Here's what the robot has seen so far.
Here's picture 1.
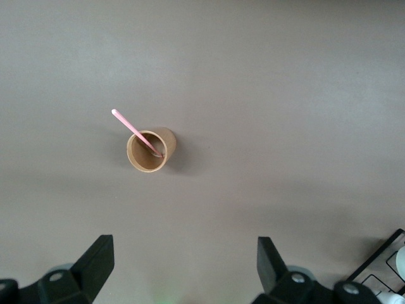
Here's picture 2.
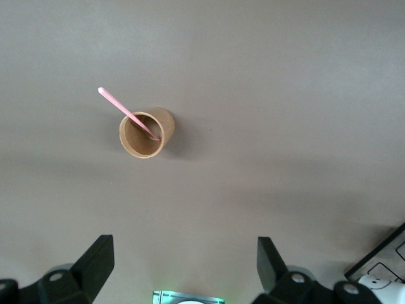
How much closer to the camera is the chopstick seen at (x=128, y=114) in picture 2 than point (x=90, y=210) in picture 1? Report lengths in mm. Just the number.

232

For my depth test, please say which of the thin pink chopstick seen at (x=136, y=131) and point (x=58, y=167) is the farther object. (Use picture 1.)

point (x=58, y=167)

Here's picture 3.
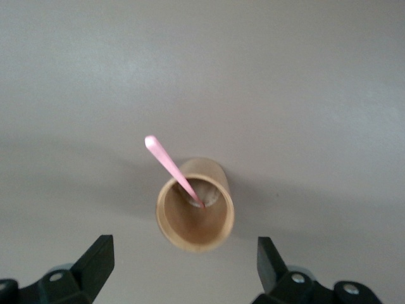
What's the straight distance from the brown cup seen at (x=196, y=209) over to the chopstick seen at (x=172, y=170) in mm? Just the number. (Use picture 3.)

163

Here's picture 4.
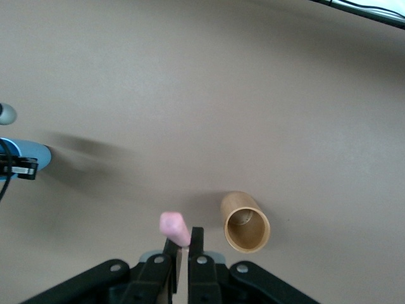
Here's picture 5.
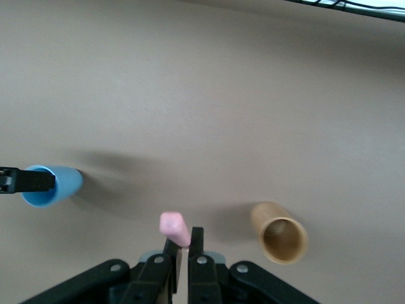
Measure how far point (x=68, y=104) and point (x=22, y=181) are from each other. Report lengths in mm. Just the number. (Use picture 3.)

146

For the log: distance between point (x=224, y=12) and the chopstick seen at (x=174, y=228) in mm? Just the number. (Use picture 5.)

544

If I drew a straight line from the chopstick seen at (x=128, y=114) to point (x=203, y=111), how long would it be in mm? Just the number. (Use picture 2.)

184

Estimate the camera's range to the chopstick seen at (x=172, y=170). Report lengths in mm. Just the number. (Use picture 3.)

206

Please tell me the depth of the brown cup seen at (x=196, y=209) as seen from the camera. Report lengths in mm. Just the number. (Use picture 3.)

355

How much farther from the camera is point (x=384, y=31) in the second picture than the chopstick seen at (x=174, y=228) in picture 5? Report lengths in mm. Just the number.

361

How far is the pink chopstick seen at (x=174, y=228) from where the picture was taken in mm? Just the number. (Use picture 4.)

125

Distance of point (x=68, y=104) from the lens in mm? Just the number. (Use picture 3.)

365

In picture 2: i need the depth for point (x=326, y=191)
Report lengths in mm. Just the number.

572

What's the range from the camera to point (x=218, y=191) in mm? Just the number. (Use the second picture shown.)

581

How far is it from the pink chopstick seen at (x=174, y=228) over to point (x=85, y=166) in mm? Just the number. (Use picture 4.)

489

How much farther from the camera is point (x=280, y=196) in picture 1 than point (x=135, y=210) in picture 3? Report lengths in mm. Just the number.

229

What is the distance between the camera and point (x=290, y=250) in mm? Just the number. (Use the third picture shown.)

382

